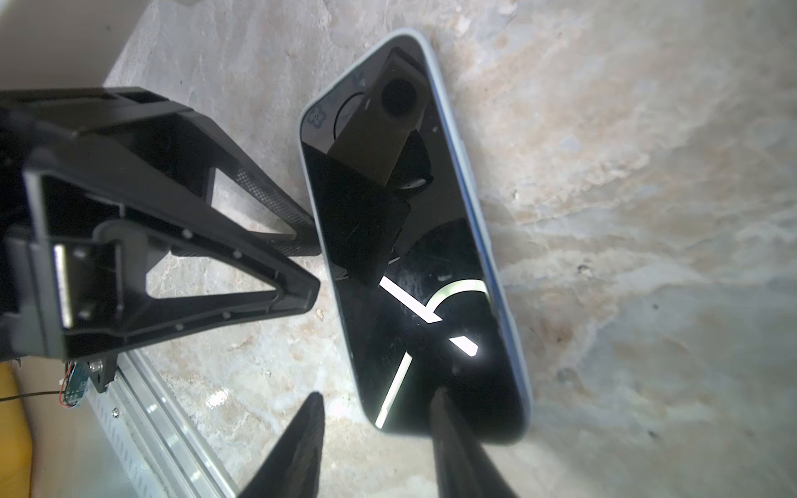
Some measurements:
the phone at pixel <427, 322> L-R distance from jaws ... right by 0.9 inches
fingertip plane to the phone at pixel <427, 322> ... 1.1 inches
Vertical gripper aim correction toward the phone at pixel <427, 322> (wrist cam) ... up
